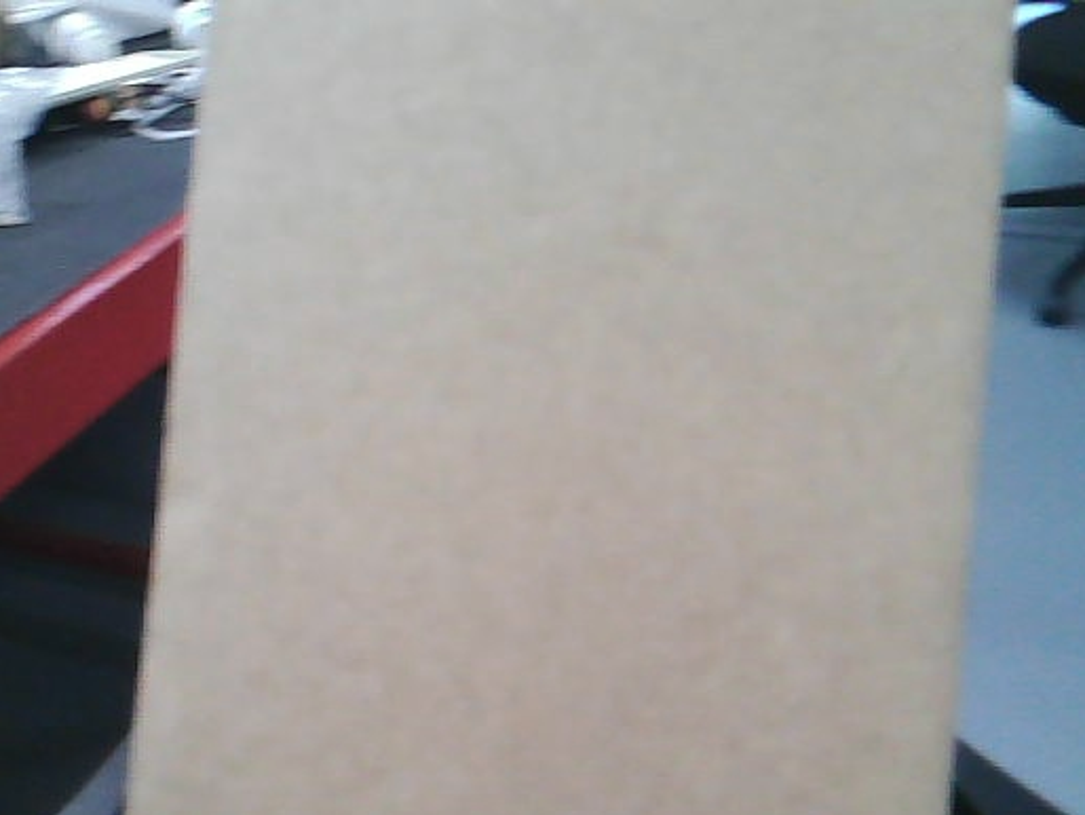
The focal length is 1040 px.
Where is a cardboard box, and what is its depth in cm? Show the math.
Position in the image: (570, 507)
Endpoints: (160, 473), (968, 541)
Apparent size = √((968 - 160)² + (541 - 473)²) = 811 px
Physical size ≈ 5.5 cm
Distance from the camera = focal length × physical size / apparent size = 1040 × 5.5 / 811 = 7.1 cm
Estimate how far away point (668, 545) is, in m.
0.070
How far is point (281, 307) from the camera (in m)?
0.072
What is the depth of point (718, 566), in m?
0.070
